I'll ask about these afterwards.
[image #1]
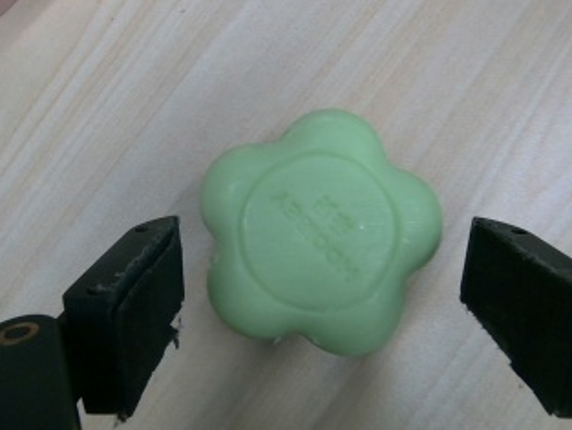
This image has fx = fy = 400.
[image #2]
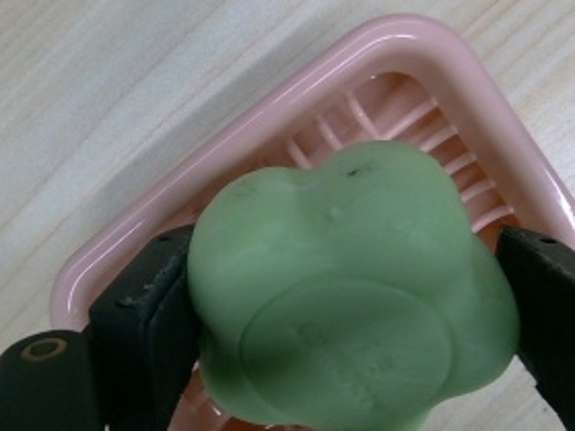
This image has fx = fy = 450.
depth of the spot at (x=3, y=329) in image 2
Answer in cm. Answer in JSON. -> {"estimate_cm": 14.3}
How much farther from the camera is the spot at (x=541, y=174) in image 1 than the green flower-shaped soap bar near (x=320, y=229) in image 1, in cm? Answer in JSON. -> {"estimate_cm": 3.7}
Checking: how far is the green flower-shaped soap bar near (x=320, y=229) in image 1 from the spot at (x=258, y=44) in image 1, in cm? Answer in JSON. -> {"estimate_cm": 7.8}
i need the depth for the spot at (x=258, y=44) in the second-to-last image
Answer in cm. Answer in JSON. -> {"estimate_cm": 13.9}
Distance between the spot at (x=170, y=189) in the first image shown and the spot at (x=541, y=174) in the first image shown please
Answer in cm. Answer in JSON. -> {"estimate_cm": 12.6}
